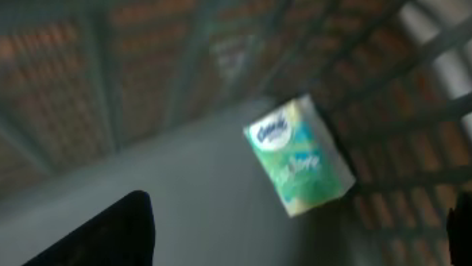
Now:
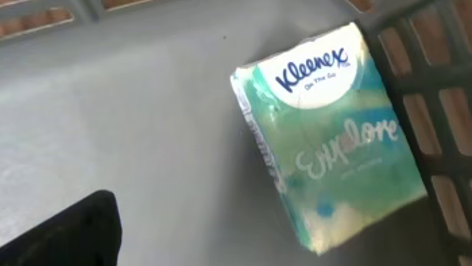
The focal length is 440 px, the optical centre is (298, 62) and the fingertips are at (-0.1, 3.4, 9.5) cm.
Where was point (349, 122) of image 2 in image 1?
[292, 157]
